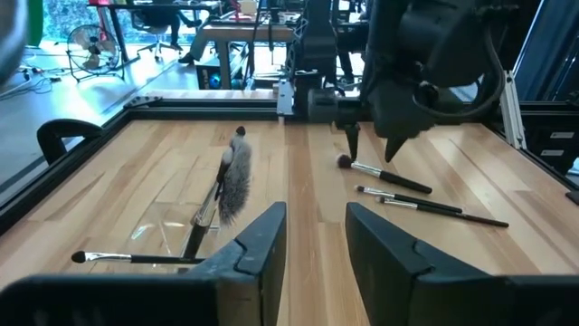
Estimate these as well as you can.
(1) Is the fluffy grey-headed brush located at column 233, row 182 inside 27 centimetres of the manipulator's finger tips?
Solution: Yes
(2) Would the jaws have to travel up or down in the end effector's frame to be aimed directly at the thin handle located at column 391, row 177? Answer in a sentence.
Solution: For pointing at the thin handle located at column 391, row 177, the required vertical shift in the gripper frame is down.
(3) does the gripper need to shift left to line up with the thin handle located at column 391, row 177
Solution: No
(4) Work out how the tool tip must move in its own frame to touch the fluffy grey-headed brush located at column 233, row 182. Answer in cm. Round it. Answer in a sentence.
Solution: It's 5 centimetres left, 3 centimetres down and 10 centimetres forward.
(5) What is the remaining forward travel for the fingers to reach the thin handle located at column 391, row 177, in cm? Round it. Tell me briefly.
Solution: 29 centimetres forward.
